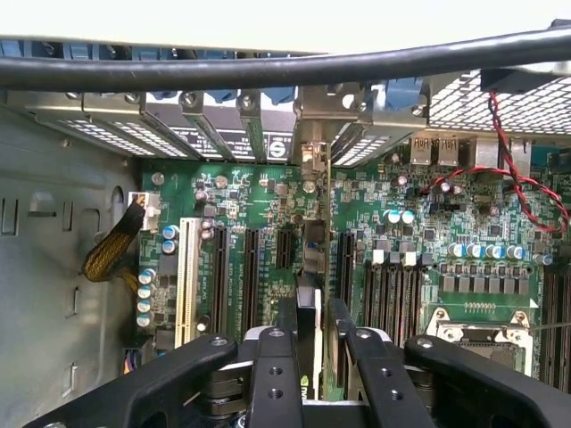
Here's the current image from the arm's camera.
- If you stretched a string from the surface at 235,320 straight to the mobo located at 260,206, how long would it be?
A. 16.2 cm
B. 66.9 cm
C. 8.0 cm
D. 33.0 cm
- C
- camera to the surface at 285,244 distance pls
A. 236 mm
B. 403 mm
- A
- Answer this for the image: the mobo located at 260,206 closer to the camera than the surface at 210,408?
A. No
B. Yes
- A
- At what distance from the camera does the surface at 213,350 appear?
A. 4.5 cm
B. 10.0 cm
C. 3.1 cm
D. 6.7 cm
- B
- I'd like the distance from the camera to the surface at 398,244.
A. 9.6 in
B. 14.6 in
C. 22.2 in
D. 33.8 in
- A
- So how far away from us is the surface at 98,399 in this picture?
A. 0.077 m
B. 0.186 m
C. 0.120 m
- A
